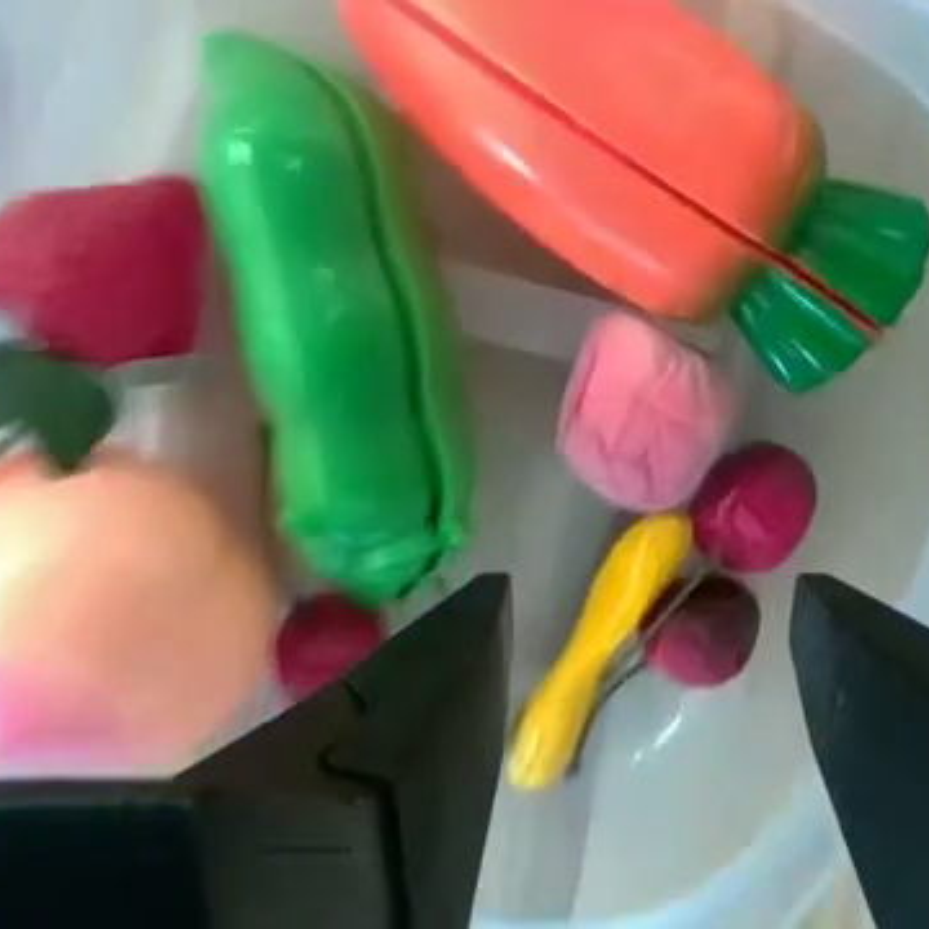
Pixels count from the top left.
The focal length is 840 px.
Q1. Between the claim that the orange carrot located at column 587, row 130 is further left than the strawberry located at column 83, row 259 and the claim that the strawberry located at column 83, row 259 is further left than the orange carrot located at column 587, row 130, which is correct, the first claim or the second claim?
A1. the second claim

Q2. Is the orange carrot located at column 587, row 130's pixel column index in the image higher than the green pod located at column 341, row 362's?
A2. yes

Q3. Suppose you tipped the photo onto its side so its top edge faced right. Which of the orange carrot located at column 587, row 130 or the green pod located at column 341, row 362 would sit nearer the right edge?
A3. the orange carrot

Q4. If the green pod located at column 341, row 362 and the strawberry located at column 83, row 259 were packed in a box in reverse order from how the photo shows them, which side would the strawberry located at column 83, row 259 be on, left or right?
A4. right

